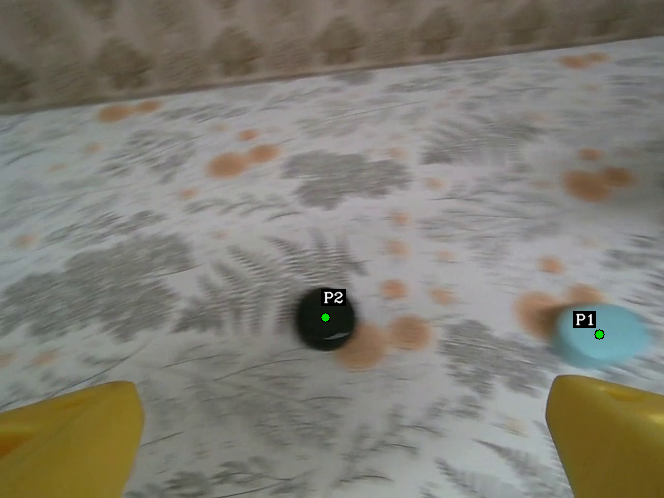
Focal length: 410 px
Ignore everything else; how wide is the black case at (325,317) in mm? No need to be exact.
Approximately 45 mm.
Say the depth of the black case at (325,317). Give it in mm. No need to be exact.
Approximately 291 mm.
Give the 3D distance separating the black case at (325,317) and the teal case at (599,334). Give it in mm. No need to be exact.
Approximately 191 mm.
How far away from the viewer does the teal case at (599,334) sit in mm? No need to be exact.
Approximately 277 mm.
